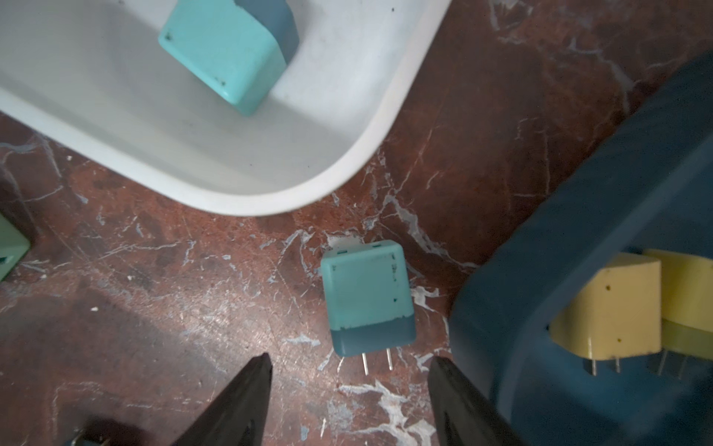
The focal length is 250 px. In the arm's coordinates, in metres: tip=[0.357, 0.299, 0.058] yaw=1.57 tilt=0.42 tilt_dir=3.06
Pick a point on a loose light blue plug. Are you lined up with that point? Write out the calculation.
Loose light blue plug: at (368, 301)
Where the gripper would land: (348, 338)
Error right in the image ≈ 0.010 m
Error up in the image ≈ 0.016 m
Image right, in the arm's axes = (cos(yaw), sin(yaw)) = (cos(1.57), sin(1.57)) = (0.001, 1.000)
Image up, in the arm's axes = (-sin(yaw), cos(yaw)) = (-1.000, 0.001)
Move = error right · image right + error up · image up = 0.010 · (0.001, 1.000) + 0.016 · (-1.000, 0.001) = (-0.016, 0.010) m
Goal = tip + move = (0.357, 0.299) + (-0.016, 0.010) = (0.341, 0.309) m
Distance to move = √((-0.016)² + 0.010²) = 0.019 m
Lined up (within 0.02 m)? 0.019 < 0.02, so yes
